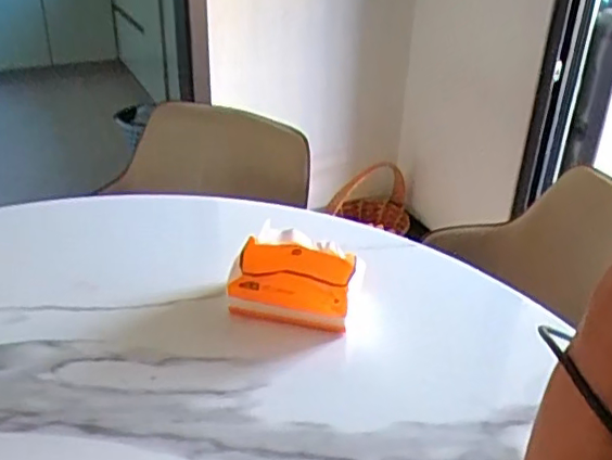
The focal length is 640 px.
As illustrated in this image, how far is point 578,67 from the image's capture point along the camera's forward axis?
179.0 cm

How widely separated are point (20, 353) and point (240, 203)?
1.473 ft

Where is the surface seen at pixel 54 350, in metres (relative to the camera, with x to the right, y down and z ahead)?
(-0.294, 0.142, 0.750)

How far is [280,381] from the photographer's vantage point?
718 millimetres

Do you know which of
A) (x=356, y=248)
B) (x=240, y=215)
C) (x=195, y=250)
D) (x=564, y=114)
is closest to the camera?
(x=356, y=248)

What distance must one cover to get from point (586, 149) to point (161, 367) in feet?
5.39

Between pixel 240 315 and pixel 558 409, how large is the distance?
0.48 m

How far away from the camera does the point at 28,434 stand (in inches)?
25.19

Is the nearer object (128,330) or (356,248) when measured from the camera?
(128,330)

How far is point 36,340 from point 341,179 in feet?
4.92

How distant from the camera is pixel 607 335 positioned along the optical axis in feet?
1.14

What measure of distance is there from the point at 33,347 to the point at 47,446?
16.6 cm

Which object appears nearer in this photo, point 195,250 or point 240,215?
point 240,215

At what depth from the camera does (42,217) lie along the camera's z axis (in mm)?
1102

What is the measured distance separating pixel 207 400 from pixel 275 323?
6.12 inches

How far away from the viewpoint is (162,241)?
4.007 ft

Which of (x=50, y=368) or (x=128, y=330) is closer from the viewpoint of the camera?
(x=50, y=368)

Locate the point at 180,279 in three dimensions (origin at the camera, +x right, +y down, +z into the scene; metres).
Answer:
(-0.263, 0.104, 1.344)

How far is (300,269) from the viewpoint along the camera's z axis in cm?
76.7

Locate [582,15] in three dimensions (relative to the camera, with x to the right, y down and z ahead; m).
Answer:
(0.732, -0.568, 1.699)

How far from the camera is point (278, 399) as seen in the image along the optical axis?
692 millimetres

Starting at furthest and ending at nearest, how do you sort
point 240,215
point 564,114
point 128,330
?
point 564,114 → point 240,215 → point 128,330

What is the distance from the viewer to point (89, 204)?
1098 mm
